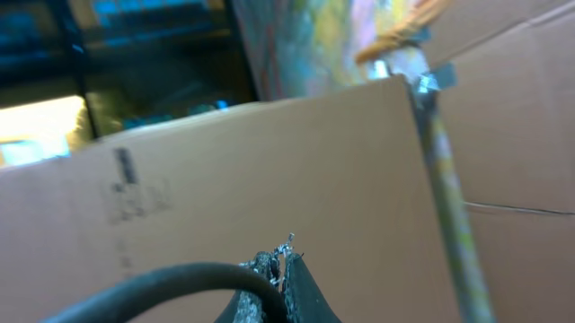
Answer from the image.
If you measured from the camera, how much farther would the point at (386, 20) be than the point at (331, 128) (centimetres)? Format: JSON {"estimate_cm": 10.7}
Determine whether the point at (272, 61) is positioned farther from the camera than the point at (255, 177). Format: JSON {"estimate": true}
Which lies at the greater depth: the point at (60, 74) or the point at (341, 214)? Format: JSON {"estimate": "point at (60, 74)"}
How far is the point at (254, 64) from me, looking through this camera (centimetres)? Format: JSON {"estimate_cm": 191.8}
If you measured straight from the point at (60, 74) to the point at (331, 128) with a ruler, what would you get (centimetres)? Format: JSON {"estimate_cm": 240.4}
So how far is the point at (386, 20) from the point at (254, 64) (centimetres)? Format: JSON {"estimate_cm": 132.1}
